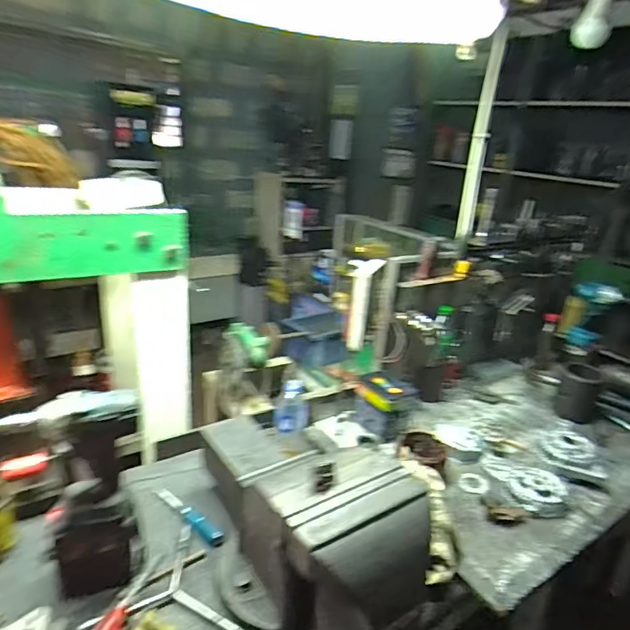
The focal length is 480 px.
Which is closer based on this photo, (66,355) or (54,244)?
(54,244)

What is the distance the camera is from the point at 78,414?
651mm

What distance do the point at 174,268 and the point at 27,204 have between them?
0.333 metres

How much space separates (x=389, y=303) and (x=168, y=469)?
2.136 ft

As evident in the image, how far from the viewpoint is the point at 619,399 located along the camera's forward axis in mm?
1341

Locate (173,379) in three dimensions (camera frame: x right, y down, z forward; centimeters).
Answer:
(-33.5, 15.5, 114.3)

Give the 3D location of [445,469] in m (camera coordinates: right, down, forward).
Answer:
(0.295, 0.351, 1.053)

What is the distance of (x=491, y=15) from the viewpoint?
1052mm

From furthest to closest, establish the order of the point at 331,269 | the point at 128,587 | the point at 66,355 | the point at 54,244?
the point at 331,269 → the point at 66,355 → the point at 54,244 → the point at 128,587

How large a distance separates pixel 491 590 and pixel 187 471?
0.653m

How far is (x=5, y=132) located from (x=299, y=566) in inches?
43.25

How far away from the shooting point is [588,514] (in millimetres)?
968

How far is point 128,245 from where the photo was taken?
997 mm

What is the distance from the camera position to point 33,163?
3.760ft

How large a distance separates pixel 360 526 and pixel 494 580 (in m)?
0.402

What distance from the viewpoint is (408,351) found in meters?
1.249

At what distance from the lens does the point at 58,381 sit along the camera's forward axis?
53.52 inches

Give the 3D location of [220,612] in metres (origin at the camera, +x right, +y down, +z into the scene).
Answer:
(-0.145, 0.460, 0.722)

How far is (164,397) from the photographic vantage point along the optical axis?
1131mm

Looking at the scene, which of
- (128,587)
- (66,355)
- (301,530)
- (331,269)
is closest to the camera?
(301,530)

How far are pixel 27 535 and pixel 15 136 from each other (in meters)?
0.847

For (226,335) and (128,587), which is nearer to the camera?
(128,587)

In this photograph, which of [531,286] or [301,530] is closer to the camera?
[301,530]
